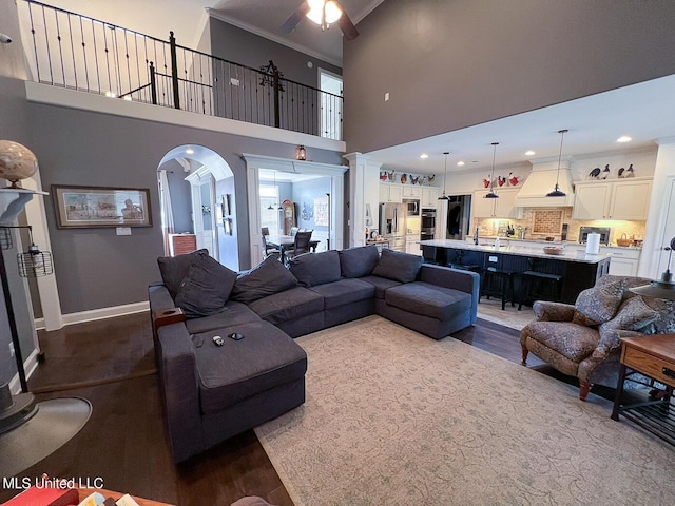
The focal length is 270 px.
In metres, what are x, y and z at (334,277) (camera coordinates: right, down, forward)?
(-0.04, 0.36, 3.96)

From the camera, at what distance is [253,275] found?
3258 mm

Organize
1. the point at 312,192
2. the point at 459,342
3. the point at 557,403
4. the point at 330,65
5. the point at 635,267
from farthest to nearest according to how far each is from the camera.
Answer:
the point at 312,192, the point at 330,65, the point at 635,267, the point at 459,342, the point at 557,403

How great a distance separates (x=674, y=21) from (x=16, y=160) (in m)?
5.20

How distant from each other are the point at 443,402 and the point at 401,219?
622cm

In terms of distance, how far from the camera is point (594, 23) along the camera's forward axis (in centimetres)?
274

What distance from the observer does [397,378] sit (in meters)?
2.39

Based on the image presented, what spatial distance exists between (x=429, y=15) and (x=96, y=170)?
17.3 ft

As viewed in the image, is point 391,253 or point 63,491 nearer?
point 63,491

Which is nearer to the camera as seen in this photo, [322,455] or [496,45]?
[322,455]

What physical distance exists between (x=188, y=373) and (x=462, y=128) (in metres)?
4.37

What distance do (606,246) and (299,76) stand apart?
7677mm

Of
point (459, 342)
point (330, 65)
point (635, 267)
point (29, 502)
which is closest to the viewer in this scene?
point (29, 502)

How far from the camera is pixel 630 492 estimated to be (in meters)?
1.42

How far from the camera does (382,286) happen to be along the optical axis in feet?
12.4

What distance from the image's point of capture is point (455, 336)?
3.26m

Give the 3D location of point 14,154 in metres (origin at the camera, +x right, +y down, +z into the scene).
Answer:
(-2.09, -0.64, 1.77)

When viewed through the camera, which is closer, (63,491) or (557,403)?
(63,491)

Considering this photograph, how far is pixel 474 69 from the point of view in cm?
370

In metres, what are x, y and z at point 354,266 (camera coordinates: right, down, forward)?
(0.27, 0.20, 4.19)

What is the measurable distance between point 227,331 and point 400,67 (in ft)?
16.4

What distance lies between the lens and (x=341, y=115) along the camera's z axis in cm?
621

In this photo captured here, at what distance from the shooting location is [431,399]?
214cm
